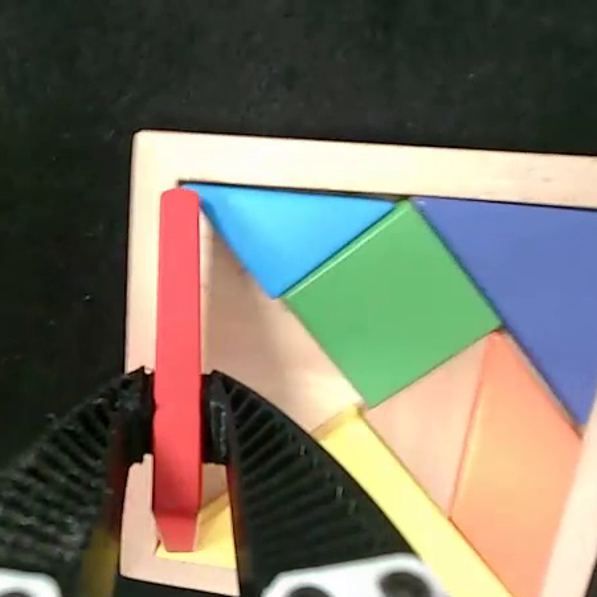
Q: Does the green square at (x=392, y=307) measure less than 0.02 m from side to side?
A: No.
